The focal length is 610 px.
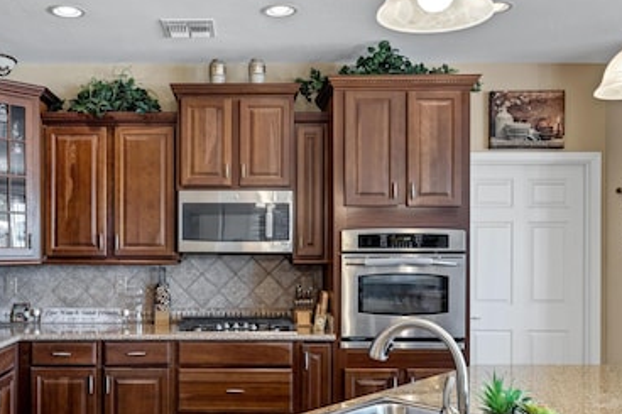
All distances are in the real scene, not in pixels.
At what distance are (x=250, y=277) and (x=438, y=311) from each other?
1281mm

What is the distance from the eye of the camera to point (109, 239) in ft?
13.0

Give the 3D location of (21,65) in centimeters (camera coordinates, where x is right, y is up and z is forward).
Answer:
(-206, 101, 421)

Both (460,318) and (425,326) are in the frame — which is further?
(460,318)

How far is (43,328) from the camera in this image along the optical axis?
150 inches

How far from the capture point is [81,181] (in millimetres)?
3953

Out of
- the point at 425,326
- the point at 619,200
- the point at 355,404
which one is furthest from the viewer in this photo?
the point at 619,200

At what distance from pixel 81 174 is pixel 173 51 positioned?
3.34ft

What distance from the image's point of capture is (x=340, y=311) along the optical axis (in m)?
3.79

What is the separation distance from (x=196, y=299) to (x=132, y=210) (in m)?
0.79

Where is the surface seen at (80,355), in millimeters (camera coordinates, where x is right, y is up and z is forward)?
(-1412, -912, 3561)

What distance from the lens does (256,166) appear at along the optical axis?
3986 mm

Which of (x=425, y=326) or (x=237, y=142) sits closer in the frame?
(x=425, y=326)

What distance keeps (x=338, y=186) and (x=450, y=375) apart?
233cm

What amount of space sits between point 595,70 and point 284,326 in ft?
9.29

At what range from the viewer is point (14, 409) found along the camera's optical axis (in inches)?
134

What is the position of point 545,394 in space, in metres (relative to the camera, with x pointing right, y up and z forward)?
(0.80, -0.66, 2.22)

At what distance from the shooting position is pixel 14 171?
3751mm

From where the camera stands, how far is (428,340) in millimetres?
3839

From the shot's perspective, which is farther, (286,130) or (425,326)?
(286,130)

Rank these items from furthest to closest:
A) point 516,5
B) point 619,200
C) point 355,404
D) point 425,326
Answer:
point 619,200 > point 516,5 > point 355,404 > point 425,326

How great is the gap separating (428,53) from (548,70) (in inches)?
36.4

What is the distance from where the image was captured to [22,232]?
3.73 meters
